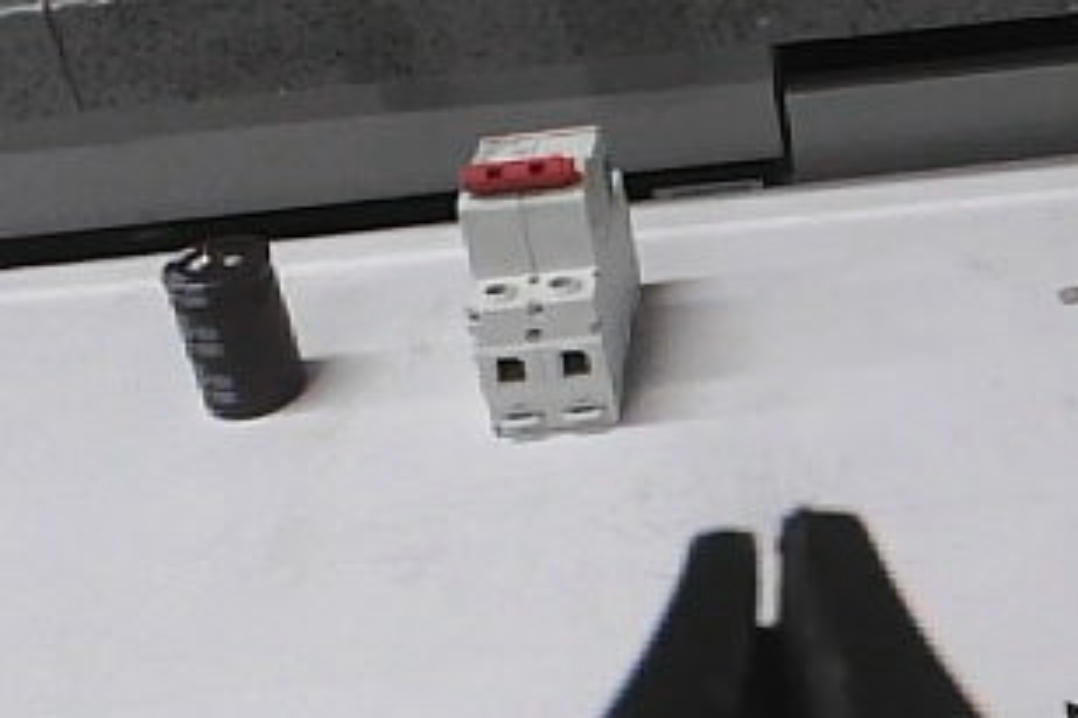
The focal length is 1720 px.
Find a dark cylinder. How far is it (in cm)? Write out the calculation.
Position in the image: (218, 285)
Opposite edges: (209, 244), (261, 415)
Size in the image = √((261 − 209)² + (415 − 244)²) = 179 px
Real size ≈ 5.2 cm
Depth = focal length × real size / size in the image = 1720 × 5.2 / 179 = 50.0 cm
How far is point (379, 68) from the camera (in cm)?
56.3
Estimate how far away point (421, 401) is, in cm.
50.1
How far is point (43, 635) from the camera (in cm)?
42.8
